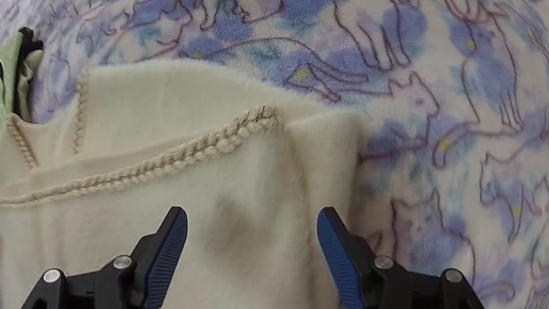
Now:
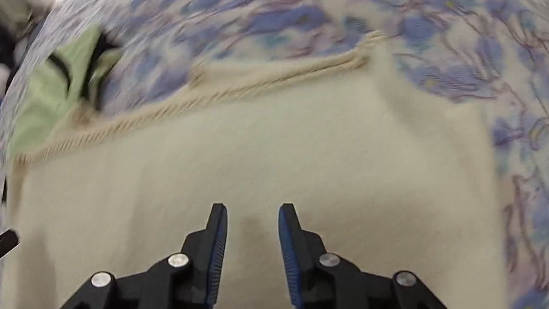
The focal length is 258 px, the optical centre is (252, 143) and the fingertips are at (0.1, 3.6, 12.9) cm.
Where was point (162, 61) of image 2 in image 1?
[67, 64]
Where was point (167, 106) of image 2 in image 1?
[63, 120]
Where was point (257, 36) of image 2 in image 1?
[136, 29]
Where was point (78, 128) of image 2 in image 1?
[14, 137]
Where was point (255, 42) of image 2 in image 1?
[133, 37]
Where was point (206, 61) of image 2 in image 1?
[90, 68]
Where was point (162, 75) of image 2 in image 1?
[67, 79]
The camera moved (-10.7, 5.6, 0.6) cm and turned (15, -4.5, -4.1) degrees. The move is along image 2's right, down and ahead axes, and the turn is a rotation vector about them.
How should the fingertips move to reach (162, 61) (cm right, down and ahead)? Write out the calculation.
In image 1: (67, 64)
Lens distortion: too large to triangulate
Estimated depth ≈ 30.8 cm
Right of the camera ≈ -11.7 cm
Down from the camera ≈ -10.6 cm
Offset = (right, down, depth) − fingertips = (-11.7, -10.6, 30.8) − (0.1, 3.6, 12.9) = (-11.8, -14.2, 17.9) cm
Between the fingers? no
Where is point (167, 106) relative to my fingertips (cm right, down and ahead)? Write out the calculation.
In image 1: (63, 120)
Lens distortion: too large to triangulate
Estimated depth ≈ 23.7 cm
Right of the camera ≈ -8.2 cm
Down from the camera ≈ -3.5 cm
Offset = (right, down, depth) − fingertips = (-8.2, -3.5, 23.7) − (0.1, 3.6, 12.9) = (-8.3, -7.1, 10.8) cm
Between the fingers? no
